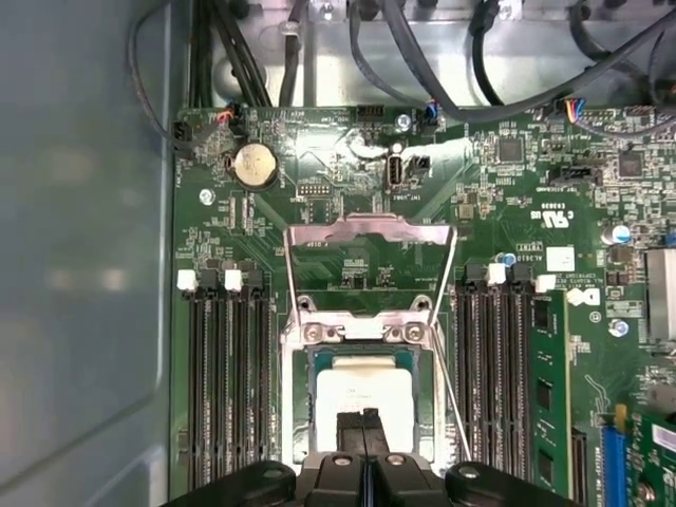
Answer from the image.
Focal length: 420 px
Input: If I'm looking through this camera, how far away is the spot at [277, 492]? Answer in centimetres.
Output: 9.4 centimetres
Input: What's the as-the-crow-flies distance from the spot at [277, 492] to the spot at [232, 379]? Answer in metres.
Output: 0.105 metres
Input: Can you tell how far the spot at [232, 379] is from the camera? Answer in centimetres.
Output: 19.3 centimetres
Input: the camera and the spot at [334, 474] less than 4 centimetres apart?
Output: No
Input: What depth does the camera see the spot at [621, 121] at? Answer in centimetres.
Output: 20.3 centimetres
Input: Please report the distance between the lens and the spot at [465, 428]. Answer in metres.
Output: 0.192 metres
